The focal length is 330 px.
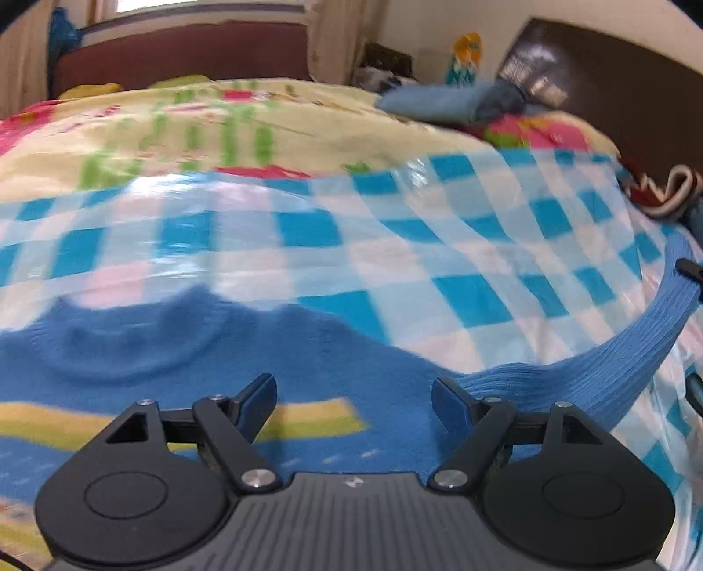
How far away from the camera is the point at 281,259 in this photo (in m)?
0.252

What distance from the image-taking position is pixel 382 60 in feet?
4.745

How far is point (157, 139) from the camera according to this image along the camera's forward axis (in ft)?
1.205

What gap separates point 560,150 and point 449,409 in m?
0.514

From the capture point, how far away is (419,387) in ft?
0.609

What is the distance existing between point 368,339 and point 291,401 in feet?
0.217

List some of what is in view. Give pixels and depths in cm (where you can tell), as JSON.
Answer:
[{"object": "yellow flowered blanket", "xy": [219, 128], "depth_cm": 38.1}, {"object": "small blue knitted sweater", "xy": [184, 351], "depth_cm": 17.0}, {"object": "dark headboard", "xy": [615, 83]}, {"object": "red-and-white cloth", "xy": [668, 193]}, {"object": "folded blue garment", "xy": [452, 102], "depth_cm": 58.8}, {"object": "blue-and-white checked plastic sheet", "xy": [395, 263], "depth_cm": 27.3}]

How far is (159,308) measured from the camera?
183mm

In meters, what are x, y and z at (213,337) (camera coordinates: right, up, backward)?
(-0.083, -0.018, -0.180)

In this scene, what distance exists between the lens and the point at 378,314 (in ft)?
0.756

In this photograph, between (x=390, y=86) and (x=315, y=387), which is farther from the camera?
(x=390, y=86)

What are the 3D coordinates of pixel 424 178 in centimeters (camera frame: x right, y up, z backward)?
(9.0, 16.4, -39.2)

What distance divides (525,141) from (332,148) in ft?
1.305

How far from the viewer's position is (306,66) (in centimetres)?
143.8

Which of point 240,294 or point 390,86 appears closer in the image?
point 240,294

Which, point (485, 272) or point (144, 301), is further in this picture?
point (485, 272)

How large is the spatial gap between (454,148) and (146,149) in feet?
1.456

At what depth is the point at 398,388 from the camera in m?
0.183
